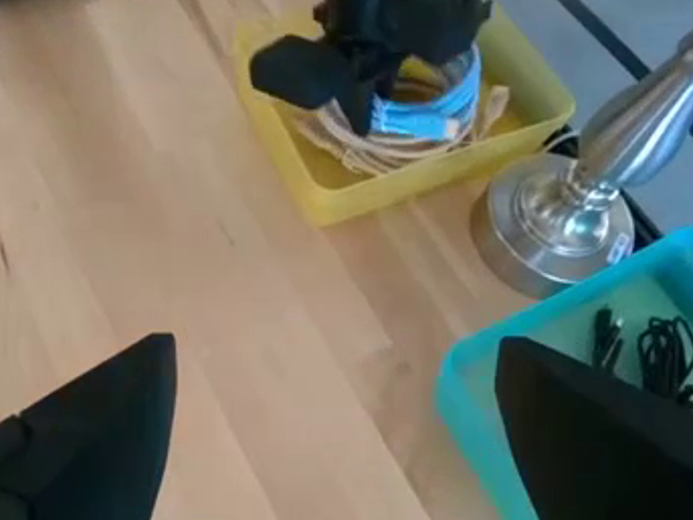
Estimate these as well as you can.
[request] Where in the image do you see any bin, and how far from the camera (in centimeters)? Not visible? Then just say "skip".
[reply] (306, 185), 52.6 cm
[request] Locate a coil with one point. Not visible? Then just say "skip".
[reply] (431, 108)
